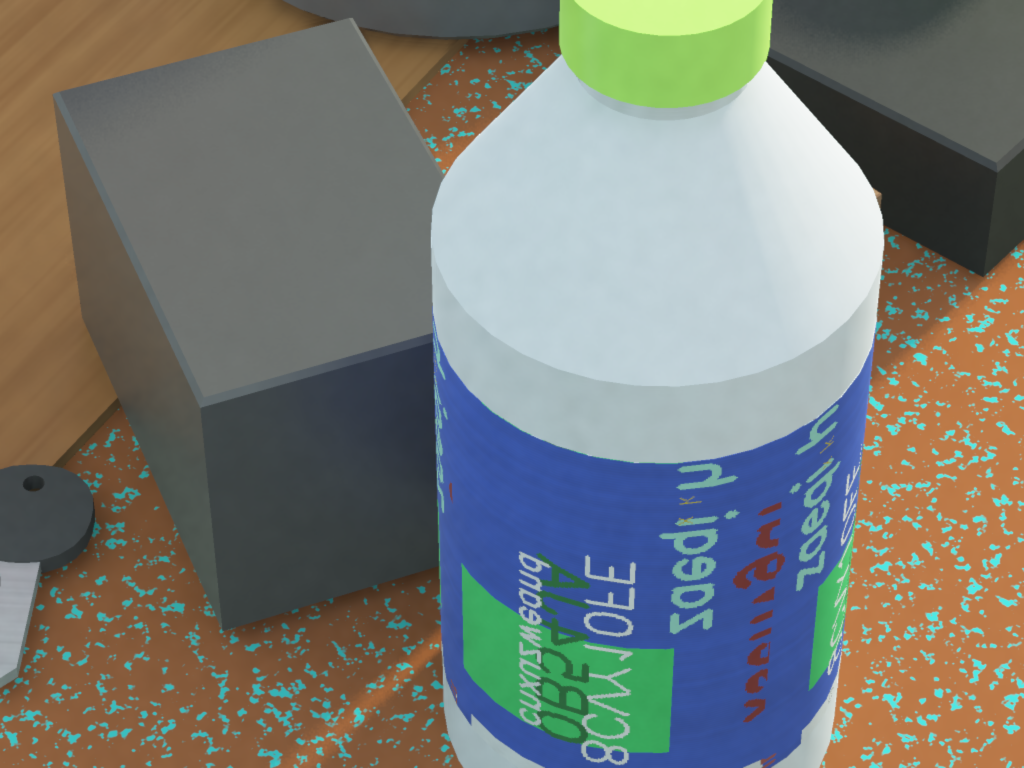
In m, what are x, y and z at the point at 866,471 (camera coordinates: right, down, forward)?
(0.066, 0.016, 0.615)

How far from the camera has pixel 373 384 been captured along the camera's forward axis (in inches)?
21.82

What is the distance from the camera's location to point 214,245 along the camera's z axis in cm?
56.8

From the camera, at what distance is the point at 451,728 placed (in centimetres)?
56.7

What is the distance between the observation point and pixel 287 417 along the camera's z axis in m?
0.552

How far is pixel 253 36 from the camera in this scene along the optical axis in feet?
2.297

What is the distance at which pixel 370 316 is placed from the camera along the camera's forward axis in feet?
1.823

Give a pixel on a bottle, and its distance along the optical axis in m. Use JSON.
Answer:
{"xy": [650, 403], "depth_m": 0.475}

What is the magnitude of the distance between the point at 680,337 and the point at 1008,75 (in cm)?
19.9

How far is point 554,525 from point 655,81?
0.077 m

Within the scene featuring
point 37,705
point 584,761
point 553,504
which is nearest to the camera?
point 553,504

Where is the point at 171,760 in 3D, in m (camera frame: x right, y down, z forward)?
(-0.059, 0.065, 0.567)

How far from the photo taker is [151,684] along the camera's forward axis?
0.579 metres

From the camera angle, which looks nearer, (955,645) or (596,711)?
(596,711)

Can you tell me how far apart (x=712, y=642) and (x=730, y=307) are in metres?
0.067

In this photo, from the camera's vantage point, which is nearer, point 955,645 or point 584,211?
point 584,211

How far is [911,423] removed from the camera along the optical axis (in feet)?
2.045

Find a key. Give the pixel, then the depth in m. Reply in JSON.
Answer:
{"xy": [35, 544], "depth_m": 0.594}

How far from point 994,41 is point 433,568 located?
16.1 centimetres
